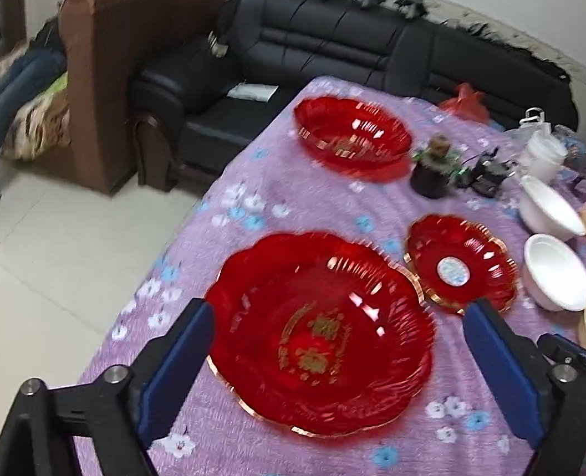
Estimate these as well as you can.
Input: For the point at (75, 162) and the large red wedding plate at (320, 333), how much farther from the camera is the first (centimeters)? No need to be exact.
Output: 97cm
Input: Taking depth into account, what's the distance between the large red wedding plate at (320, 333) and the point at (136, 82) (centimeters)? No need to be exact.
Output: 128cm
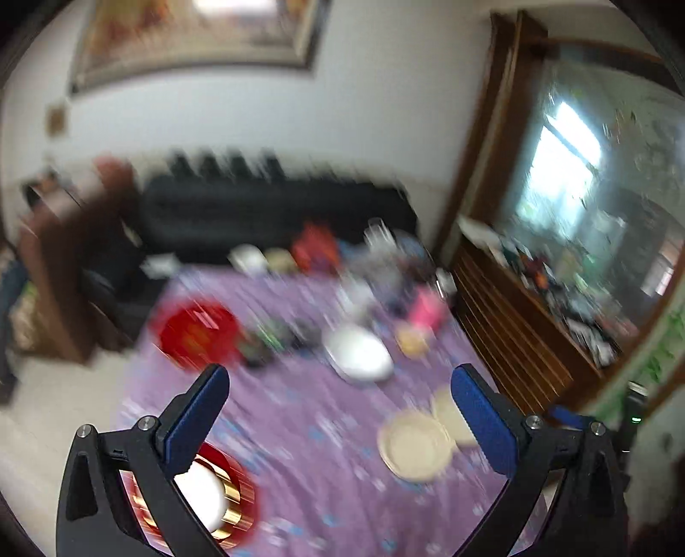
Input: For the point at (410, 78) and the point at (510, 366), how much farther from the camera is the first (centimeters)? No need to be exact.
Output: 26cm
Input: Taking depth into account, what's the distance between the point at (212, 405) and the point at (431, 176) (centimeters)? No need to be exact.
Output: 204cm
